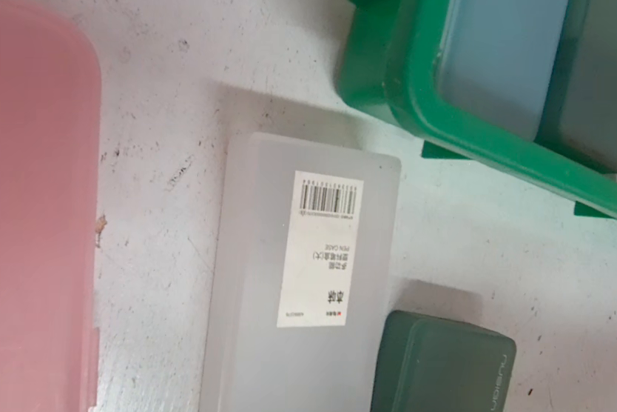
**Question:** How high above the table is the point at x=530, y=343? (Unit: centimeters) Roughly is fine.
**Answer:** 0 centimeters

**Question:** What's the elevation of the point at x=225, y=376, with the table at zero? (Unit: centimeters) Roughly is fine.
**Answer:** 2 centimeters

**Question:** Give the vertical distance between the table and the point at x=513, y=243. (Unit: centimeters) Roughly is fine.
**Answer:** 0 centimeters

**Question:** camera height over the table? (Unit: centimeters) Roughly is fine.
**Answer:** 18 centimeters

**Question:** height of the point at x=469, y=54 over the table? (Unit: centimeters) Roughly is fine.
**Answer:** 2 centimeters

